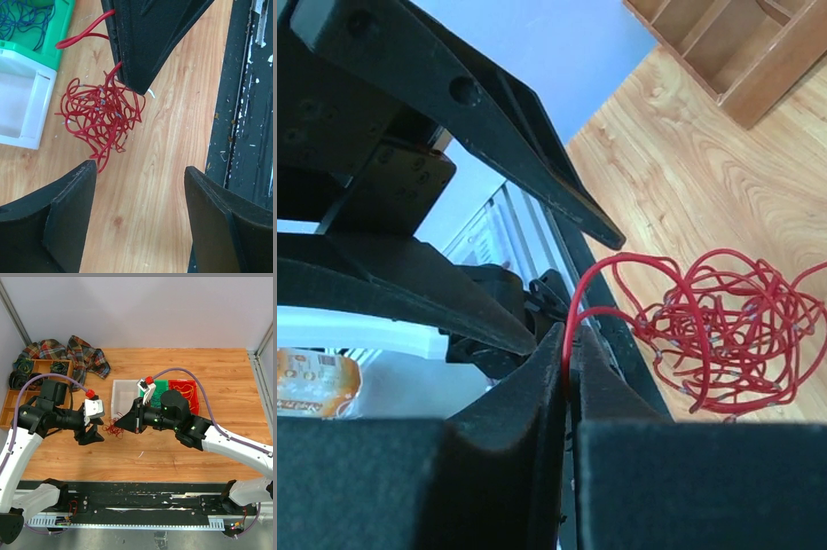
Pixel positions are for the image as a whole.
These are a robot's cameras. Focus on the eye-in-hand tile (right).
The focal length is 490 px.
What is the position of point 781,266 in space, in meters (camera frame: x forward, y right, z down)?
(0.381, 0.185, -0.007)

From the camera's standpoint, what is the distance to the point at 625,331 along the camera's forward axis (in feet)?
1.609

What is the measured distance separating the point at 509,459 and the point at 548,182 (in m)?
0.133

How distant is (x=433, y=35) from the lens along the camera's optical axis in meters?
0.135

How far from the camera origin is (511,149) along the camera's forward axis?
16.1 cm

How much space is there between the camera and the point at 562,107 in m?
0.675

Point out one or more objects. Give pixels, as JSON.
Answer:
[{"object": "ball", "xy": [737, 326]}]

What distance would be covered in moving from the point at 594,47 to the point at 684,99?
0.169m

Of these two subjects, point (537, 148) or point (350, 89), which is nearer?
point (350, 89)

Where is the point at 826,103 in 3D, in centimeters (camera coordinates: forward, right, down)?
(39.7, 23.4, -14.6)

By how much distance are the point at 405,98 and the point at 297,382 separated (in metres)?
0.743

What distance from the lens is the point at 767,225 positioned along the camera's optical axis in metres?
0.401

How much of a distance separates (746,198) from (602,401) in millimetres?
390

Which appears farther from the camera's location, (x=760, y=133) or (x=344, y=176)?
(x=760, y=133)

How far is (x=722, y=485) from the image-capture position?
3.0 centimetres

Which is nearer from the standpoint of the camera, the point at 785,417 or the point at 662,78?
the point at 785,417

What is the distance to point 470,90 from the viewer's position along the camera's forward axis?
151 millimetres

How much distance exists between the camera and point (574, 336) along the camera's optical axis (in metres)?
0.131
